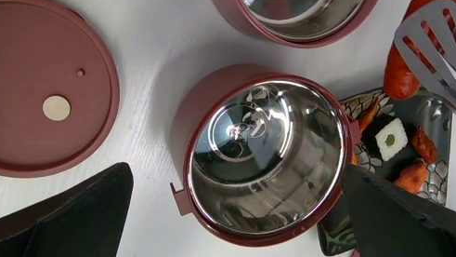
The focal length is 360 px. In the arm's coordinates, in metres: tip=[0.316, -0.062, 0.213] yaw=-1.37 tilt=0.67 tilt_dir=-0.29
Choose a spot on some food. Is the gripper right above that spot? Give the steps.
Food: pixel (424, 146)
Going straight down, the gripper lands at: (164, 88)
Gap right in the image: about 0.299 m
Gap up in the image: about -0.081 m
Image right, in the arm's axes = (cos(yaw), sin(yaw)) = (cos(-1.37), sin(-1.37)) = (0.199, -0.980)
Image up, in the arm's axes = (-sin(yaw), cos(yaw)) = (0.980, 0.199)
Move = gap right * image right + gap up * image up = 0.299 * (0.199, -0.980) + (-0.081) * (0.980, 0.199) = (-0.020, -0.309) m
Goal = tip + move = (0.316, -0.062) + (-0.020, -0.309) = (0.296, -0.371) m
Distance to move = sqrt((-0.020)^2 + (-0.309)^2) = 0.310 m
Lined up (within 0.02 m)? 0.310 >= 0.02, so no
